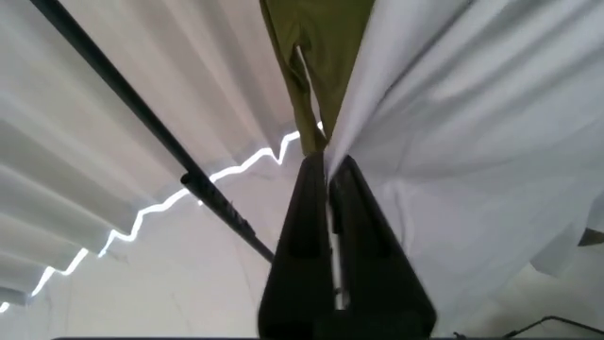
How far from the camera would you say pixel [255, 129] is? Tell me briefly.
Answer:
1.37m or so.
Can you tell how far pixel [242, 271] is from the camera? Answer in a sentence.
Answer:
Pixel [242, 271] sits about 1.21m away.
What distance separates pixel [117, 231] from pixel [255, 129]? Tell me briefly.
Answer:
Estimated: 0.78m.
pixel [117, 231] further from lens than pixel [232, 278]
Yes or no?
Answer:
Yes.
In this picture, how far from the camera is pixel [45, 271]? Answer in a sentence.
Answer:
I'd say 1.40m.
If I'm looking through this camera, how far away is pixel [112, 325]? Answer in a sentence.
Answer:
Its depth is about 1.22m.
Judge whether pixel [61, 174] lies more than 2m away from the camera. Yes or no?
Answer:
No.
